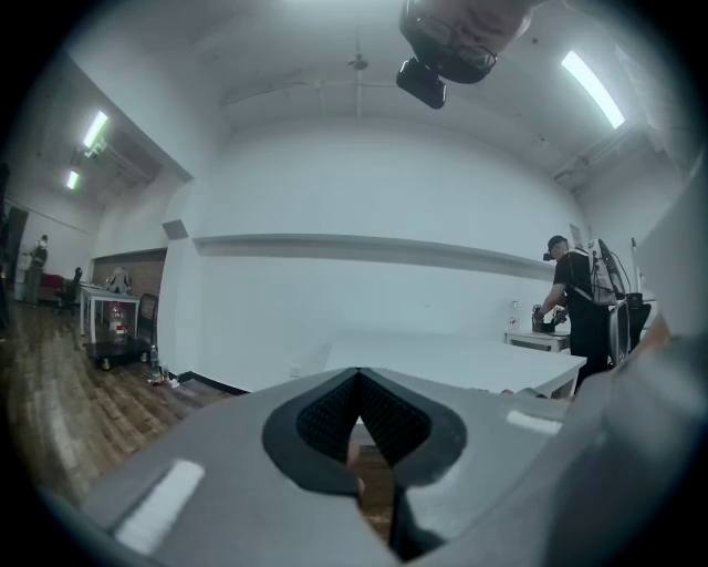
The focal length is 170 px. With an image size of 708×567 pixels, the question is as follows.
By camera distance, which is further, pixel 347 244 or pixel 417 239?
pixel 347 244

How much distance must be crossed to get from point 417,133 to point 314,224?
57.19 inches

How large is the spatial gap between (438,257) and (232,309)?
71.63 inches

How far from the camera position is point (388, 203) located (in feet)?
3.955

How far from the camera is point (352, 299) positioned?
1.257 metres

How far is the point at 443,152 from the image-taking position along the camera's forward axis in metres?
1.274

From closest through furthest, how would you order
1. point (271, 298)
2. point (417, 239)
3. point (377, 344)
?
1. point (377, 344)
2. point (417, 239)
3. point (271, 298)

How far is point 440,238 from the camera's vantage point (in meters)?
1.162

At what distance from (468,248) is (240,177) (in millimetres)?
2165

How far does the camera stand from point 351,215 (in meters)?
1.197

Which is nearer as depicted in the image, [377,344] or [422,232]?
[377,344]

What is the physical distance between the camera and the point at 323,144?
1.299 meters

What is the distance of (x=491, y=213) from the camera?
3.906ft

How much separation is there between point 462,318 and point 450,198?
1006 mm

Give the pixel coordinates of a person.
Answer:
[574, 298]

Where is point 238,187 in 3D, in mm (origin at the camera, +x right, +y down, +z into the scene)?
(-1115, -919, 1263)

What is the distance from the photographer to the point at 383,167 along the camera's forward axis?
4.102 ft

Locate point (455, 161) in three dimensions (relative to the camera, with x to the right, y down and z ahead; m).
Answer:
(0.968, -1.198, 1.261)
